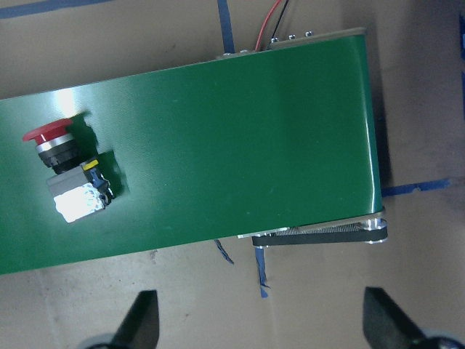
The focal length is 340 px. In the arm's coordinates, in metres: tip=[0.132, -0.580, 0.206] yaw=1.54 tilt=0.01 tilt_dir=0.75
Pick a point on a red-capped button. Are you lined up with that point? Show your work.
Red-capped button: pixel (54, 130)
Spot straight below the gripper: (246, 221)
Offset right in the picture ≈ -0.154 m
Offset up in the picture ≈ 0.083 m
Picture right, in the arm's axes = (cos(yaw), sin(yaw)) = (cos(1.54), sin(1.54)) = (0.031, 1.000)
Picture up, in the arm's axes = (-sin(yaw), cos(yaw)) = (-1.000, 0.031)
Move = offset right × picture right + offset up × picture up = -0.154 × (0.031, 1.000) + 0.083 × (-1.000, 0.031) = (-0.088, -0.151) m
Goal = tip + move = (0.132, -0.580) + (-0.088, -0.151) = (0.044, -0.731) m
Length of the move = √((-0.088)² + (-0.151)²) = 0.175 m
Lined up (within 0.02 m)? 0.175 ≥ 0.02, so no
